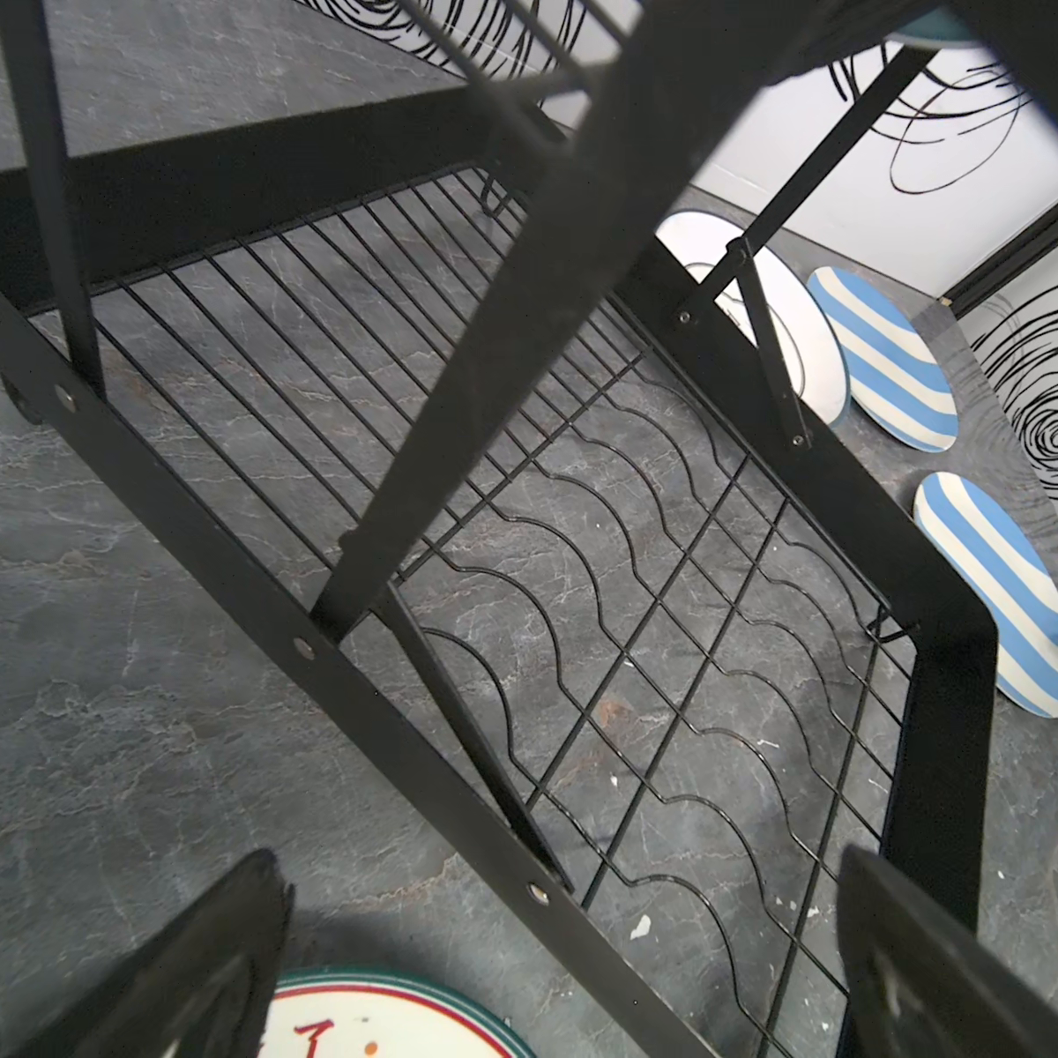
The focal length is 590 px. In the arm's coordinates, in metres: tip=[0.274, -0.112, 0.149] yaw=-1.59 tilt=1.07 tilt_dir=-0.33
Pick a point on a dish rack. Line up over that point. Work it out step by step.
Dish rack: at (678, 614)
Going straight down, the gripper lands at: (364, 883)
Offset right in the picture ≈ 0.142 m
Offset up in the picture ≈ 0.118 m
Picture right, in the arm's axes = (cos(yaw), sin(yaw)) = (cos(-1.59), sin(-1.59)) = (-0.019, -1.000)
Picture up, in the arm's axes = (-sin(yaw), cos(yaw)) = (1.000, -0.019)
Move = offset right × picture right + offset up × picture up = 0.142 × (-0.019, -1.000) + 0.118 × (1.000, -0.019) = (0.115, -0.144) m
Goal = tip + move = (0.274, -0.112) + (0.115, -0.144) = (0.389, -0.256) m
Distance to move = √(0.115² + (-0.144)²) = 0.184 m
Lined up before the move (within 0.02 m)? 0.184 ≥ 0.02, so no
